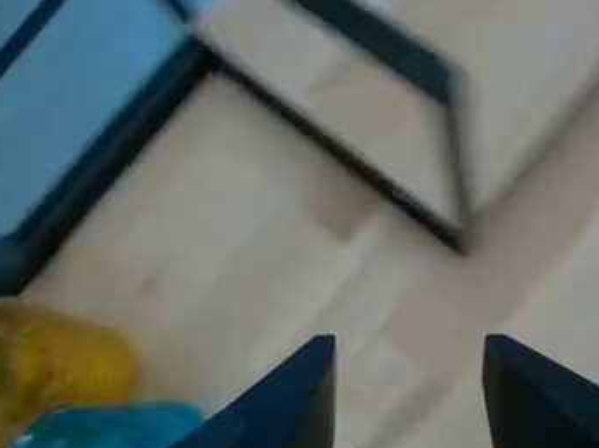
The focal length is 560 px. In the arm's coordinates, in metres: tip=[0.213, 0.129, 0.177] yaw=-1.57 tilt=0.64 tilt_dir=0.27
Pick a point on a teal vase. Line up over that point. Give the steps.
Teal vase: at (108, 436)
Where the gripper would land: (450, 391)
Error right in the picture ≈ -0.139 m
Error up in the picture ≈ -0.019 m
Picture right, in the arm's axes = (cos(yaw), sin(yaw)) = (cos(-1.57), sin(-1.57)) = (0.001, -1.000)
Picture up, in the arm's axes = (-sin(yaw), cos(yaw)) = (1.000, 0.001)
Move = error right × picture right + error up × picture up = -0.139 × (0.001, -1.000) + (-0.019) × (1.000, 0.001) = (-0.019, 0.139) m
New position = tip + move = (0.213, 0.129) + (-0.019, 0.139) = (0.194, 0.268) m
Length of the move = √((-0.019)² + 0.139²) = 0.140 m
Already lined up (within 0.02 m)? 0.140 ≥ 0.02, so no
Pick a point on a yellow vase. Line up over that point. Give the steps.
Yellow vase: at (14, 367)
Where the gripper would land: (450, 391)
Error right in the picture ≈ -0.186 m
Error up in the picture ≈ 0.010 m
Picture right, in the arm's axes = (cos(yaw), sin(yaw)) = (cos(-1.57), sin(-1.57)) = (0.001, -1.000)
Picture up, in the arm's axes = (-sin(yaw), cos(yaw)) = (1.000, 0.001)
Move = error right × picture right + error up × picture up = -0.186 × (0.001, -1.000) + 0.010 × (1.000, 0.001) = (0.010, 0.186) m
New position = tip + move = (0.213, 0.129) + (0.010, 0.186) = (0.223, 0.315) m
Length of the move = √(0.010² + 0.186²) = 0.186 m
Already lined up (within 0.02 m)? 0.186 ≥ 0.02, so no
